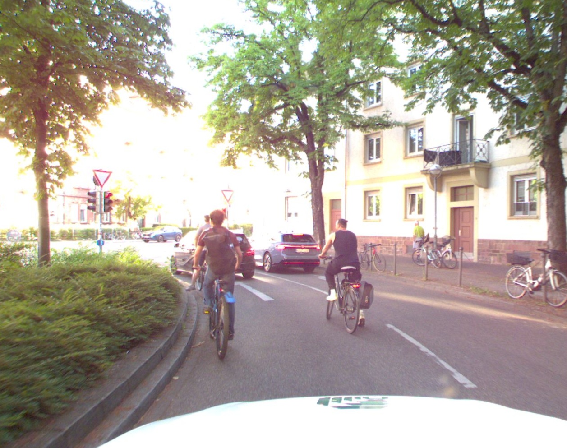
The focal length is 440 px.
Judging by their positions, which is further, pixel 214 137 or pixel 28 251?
pixel 214 137

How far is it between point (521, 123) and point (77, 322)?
10289 mm

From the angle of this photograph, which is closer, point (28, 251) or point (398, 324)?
point (398, 324)

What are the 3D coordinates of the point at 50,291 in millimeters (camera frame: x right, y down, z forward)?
(-2918, 856, 6116)

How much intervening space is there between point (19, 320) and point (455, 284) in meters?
10.1

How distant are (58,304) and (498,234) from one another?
1522 centimetres

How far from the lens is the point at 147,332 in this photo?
18.1 ft

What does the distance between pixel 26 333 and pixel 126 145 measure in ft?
186

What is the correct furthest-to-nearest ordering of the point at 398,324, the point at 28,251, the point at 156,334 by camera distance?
the point at 28,251 > the point at 398,324 > the point at 156,334

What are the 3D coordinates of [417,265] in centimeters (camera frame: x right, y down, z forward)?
(517, 157, 1599)

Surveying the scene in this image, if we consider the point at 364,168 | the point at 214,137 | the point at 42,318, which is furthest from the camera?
the point at 364,168

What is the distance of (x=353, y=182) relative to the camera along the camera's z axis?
80.0ft

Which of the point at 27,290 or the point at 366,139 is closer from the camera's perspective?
the point at 27,290

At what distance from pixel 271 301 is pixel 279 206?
65.4 ft

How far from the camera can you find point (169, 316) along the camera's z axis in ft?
21.3

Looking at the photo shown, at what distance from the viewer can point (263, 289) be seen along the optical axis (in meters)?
11.3

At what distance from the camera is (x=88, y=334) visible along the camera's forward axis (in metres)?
4.39

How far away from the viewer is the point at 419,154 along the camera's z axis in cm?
2020

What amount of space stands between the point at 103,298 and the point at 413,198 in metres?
17.9

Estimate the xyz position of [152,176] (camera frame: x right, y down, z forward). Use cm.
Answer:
(-1439, -533, 5276)

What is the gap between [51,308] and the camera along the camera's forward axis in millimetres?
4783

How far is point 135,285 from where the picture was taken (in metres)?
6.51

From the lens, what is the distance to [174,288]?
7639 millimetres
